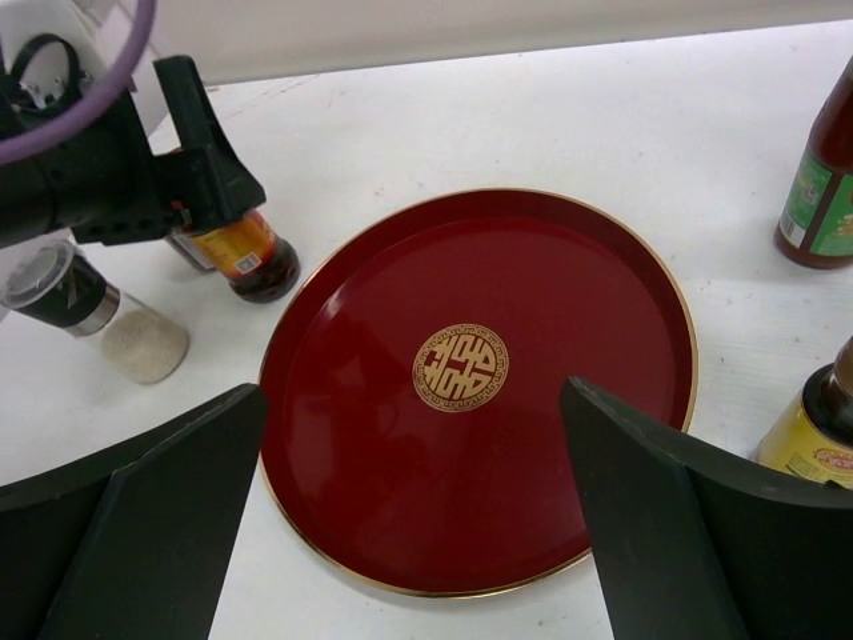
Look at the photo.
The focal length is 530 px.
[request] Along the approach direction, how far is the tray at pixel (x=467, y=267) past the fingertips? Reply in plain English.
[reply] The axial distance from the jaws to the tray at pixel (x=467, y=267) is 22 centimetres.
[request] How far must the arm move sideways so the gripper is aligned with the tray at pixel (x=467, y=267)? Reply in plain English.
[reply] The lateral offset of the tray at pixel (x=467, y=267) from the gripper fingertips is 4 centimetres to the right.
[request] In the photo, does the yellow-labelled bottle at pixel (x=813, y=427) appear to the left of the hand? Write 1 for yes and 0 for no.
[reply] 0
